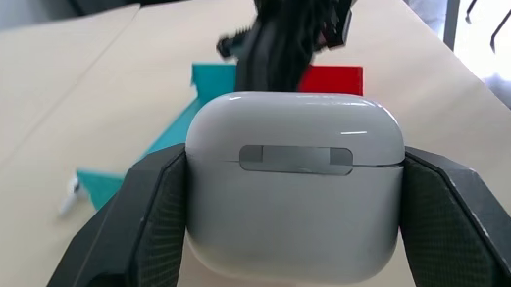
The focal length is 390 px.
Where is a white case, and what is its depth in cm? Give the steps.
Position in the image: (295, 182)
Endpoints: (190, 183), (400, 191)
Size in the image = √((400 - 190)² + (191 - 183)²) = 210 px
Real size ≈ 4.9 cm
Distance from the camera = focal length × real size / size in the image = 390 × 4.9 / 210 = 9.1 cm
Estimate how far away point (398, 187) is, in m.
0.089
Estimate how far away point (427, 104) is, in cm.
31.4
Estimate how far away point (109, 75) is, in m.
0.501
